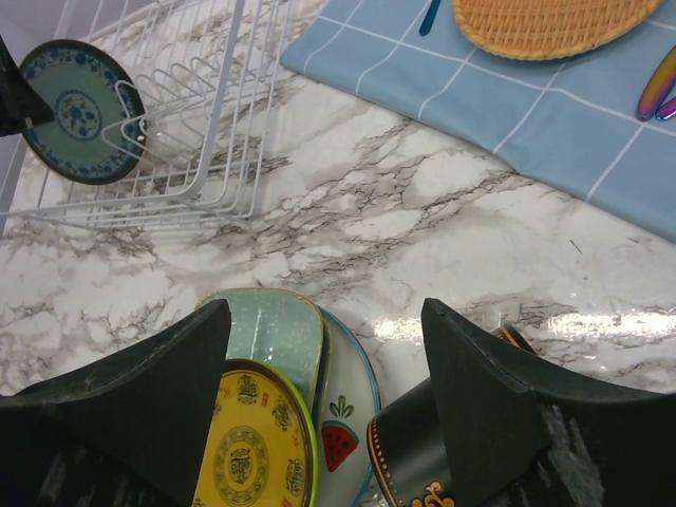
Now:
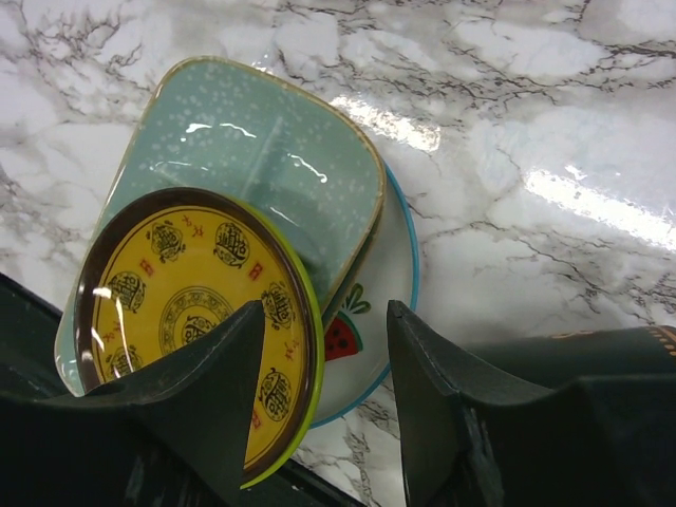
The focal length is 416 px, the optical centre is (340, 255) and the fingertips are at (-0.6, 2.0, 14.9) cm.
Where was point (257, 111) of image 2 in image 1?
[246, 311]
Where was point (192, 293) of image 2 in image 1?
[230, 435]
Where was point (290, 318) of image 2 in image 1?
[290, 417]
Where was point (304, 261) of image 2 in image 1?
[294, 383]
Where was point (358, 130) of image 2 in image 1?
[299, 295]
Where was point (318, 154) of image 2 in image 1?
[286, 320]
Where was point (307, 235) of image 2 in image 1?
[293, 369]
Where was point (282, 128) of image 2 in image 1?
[262, 314]
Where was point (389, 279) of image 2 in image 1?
[357, 383]
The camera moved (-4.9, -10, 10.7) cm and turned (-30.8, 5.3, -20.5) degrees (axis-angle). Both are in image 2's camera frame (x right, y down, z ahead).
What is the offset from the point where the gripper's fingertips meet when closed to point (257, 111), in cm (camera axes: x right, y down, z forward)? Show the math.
In image 1: (246, 311)
Lens distortion: small
With the camera's turn undone = (246, 311) rotated by (30.8, -5.3, 20.5) degrees = (221, 29)
Disparity in y = 29 - 111 = -82 px
Pixels from centre = 29 - 255 = -226 px
Depth = (focal length * move down - pixels from centre * move ahead) / disparity = (416 * (-10) - (-226) * 10.7) / (-82) = (-4160 - (-2418.2)) / (-82) = -1741.8 / (-82) = 21.2 cm
Right of the camera = (x - centre x) * depth / focal length = (257 - 340) * 21.2 / 416 = -4.2 cm
Down from the camera = (y - centre y) * depth / focal length = (111 - 255) * 21.2 / 416 = -7.3 cm
From the fingertips = (right, down, depth) - fingertips = (-4.2, -7.3, 21.2) - (-0.6, 2.0, 14.9) = (-3.6, -9.3, 6.3) cm
If I closed now, would that point be between the fingertips? no
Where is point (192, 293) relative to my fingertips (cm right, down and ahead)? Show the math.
In image 1: (230, 435)
Lens distortion: small
With the camera's turn undone = (230, 435) rotated by (30.8, -5.3, 20.5) degrees = (179, 152)
Disparity in y = 152 - 293 = -141 px
Pixels from centre = 152 - 255 = -103 px
Depth = (focal length * move down - pixels from centre * move ahead) / disparity = (416 * (-10) - (-103) * 10.7) / (-141) = (-4160 - (-1102.1)) / (-141) = -3057.9 / (-141) = 21.7 cm
Right of the camera = (x - centre x) * depth / focal length = (192 - 340) * 21.7 / 416 = -7.7 cm
Down from the camera = (y - centre y) * depth / focal length = (293 - 255) * 21.7 / 416 = 2.0 cm
From the fingertips = (right, down, depth) - fingertips = (-7.7, 2.0, 21.7) - (-0.6, 2.0, 14.9) = (-7.1, 0.0, 6.8) cm
If I closed now, would that point be between the fingertips? no
